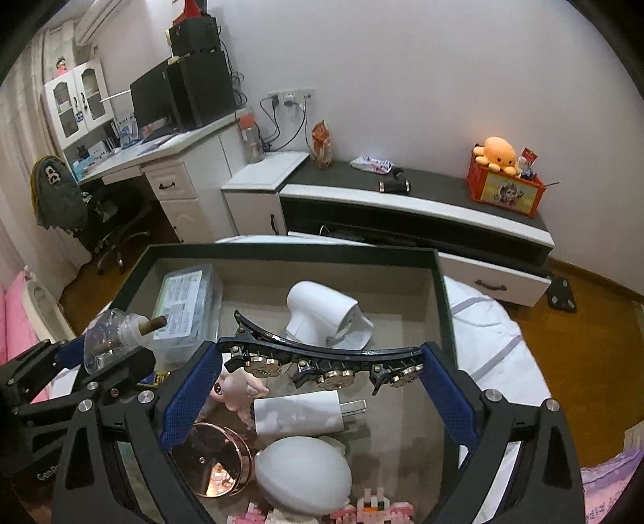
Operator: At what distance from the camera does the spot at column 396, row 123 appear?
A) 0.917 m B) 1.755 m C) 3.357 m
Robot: A)
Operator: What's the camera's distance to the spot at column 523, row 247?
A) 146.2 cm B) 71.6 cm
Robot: B)
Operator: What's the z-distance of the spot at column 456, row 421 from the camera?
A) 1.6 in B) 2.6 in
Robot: B)
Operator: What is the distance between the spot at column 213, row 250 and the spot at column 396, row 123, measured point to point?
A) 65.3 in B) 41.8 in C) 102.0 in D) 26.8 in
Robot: B)
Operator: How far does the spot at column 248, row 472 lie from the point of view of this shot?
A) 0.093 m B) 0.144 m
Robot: A)
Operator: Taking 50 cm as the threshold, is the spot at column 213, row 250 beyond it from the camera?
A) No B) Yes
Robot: A)
